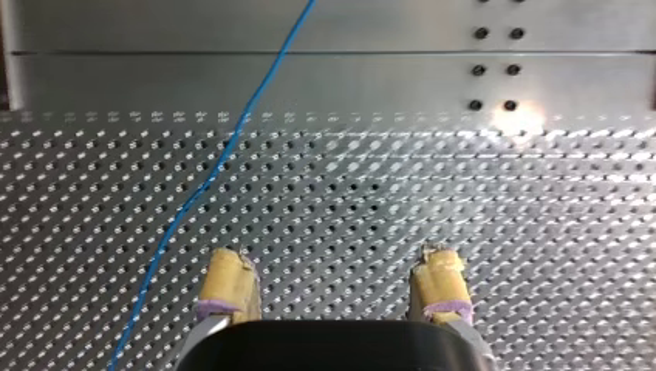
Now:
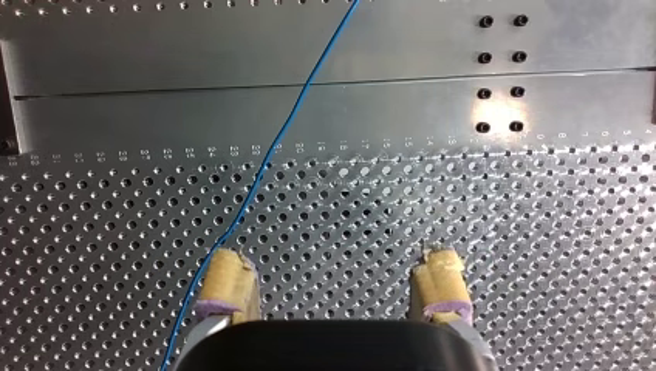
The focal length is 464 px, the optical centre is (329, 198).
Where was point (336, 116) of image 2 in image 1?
[327, 87]
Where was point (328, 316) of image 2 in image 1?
[311, 290]
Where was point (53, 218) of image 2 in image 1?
[39, 177]
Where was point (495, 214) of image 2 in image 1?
[485, 195]
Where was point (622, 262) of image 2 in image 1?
[613, 251]
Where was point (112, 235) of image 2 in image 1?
[97, 197]
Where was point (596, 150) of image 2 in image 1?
[590, 135]
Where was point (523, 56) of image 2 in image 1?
[521, 33]
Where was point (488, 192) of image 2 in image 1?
[478, 172]
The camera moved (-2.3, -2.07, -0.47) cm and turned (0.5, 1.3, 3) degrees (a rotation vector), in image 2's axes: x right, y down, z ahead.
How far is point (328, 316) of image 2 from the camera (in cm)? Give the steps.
Match in image 1: (311, 290)
Lens distortion: small
With the camera's turn undone = (311, 290) rotated by (-0.5, -1.3, -3) degrees = (305, 295)
Disparity in x = 305 - 328 = -23 px
Pixels from centre = 305 - 329 = -24 px
Depth = (focal length * move right - pixels from centre * move ahead) / disparity = (464 * (-2.3) - (-24) * (-0.47)) / (-23) = (-1067.2 - 11.28) / (-23) = -1078.48 / (-23) = 46.9 cm
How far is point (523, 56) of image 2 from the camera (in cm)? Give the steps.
Match in image 1: (521, 33)
Lens distortion: small
With the camera's turn undone = (521, 33) rotated by (-0.5, -1.3, -3) degrees = (500, 30)
Disparity in y = 30 - 56 = -26 px
Pixels from centre = 30 - 198 = -168 px
Depth = (focal length * move down - pixels from centre * move ahead) / disparity = (464 * (-2.07) - (-168) * (-0.47)) / (-26) = (-960.48 - 78.96) / (-26) = -1039.44 / (-26) = 40.0 cm
